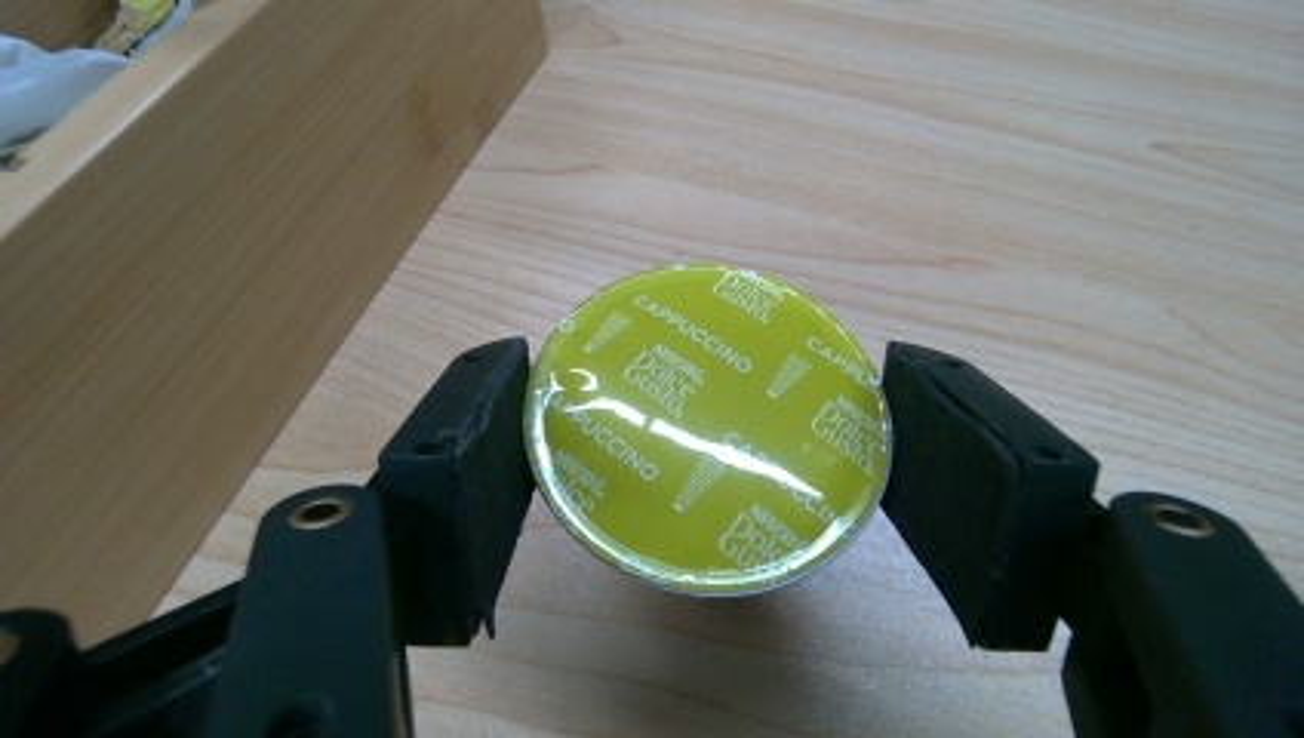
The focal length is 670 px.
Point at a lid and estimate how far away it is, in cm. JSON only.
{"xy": [708, 428], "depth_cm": 8.1}
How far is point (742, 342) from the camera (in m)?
0.088
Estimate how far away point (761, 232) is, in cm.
18.8
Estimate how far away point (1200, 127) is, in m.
0.200
